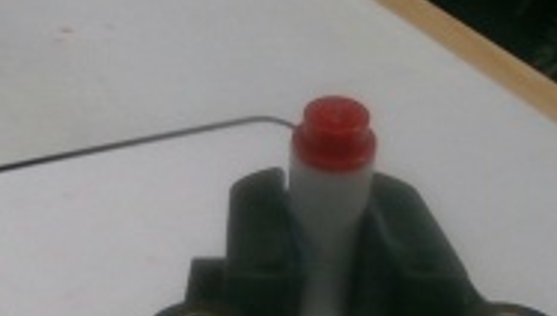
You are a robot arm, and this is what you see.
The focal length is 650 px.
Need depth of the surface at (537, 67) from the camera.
181 cm
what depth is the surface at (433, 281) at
7 cm
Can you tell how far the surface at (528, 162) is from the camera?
34 cm
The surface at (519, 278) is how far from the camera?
26 cm
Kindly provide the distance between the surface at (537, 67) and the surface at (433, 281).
188 cm
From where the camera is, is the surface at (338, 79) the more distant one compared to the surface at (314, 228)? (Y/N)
Y
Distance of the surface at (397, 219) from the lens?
9 cm
